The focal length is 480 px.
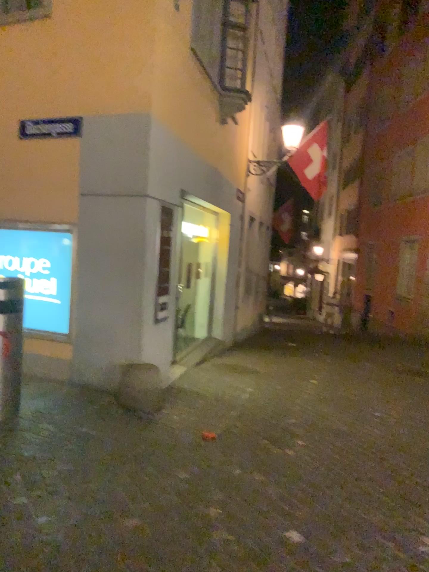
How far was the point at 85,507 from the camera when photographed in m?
2.87

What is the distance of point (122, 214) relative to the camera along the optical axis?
16.1ft

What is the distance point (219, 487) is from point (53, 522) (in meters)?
1.09

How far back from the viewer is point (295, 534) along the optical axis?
8.99 ft

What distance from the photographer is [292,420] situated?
4.77 meters

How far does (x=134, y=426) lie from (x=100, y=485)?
1090 mm

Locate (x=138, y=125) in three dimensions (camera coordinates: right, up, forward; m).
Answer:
(-0.76, 1.56, 4.81)

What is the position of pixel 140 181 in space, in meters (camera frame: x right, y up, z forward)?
(-0.73, 0.99, 4.80)

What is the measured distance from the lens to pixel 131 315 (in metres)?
4.89

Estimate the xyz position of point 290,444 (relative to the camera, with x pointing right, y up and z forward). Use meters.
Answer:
(0.66, -1.43, 4.13)

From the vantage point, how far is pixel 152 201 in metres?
4.84

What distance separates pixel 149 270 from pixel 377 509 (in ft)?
9.52

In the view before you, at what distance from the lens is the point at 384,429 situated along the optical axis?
4680 millimetres

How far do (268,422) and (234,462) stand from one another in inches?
41.6

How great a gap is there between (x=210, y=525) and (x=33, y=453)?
150 centimetres

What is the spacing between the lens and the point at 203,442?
13.3 ft

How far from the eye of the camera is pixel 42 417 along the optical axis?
4176mm
